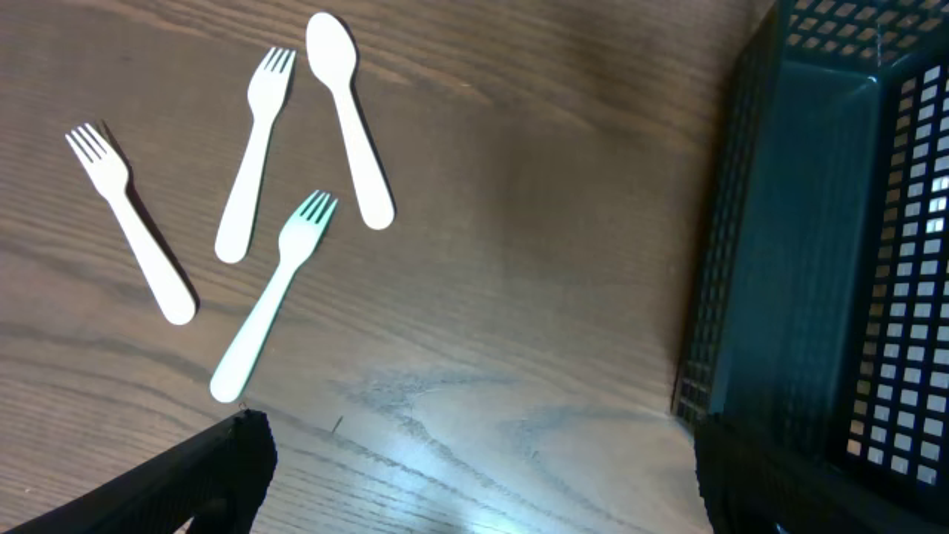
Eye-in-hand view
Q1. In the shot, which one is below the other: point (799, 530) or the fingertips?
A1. Point (799, 530)

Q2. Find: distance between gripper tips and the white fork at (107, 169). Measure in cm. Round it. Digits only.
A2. 38

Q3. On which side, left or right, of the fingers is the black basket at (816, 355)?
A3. right

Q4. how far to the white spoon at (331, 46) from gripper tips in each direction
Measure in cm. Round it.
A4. left 11, up 6, forward 31

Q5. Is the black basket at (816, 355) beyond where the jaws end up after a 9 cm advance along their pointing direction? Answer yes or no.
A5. Yes

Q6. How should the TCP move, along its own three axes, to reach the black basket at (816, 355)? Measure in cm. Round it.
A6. right 22, down 12, forward 19

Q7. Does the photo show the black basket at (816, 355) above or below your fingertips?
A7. Above

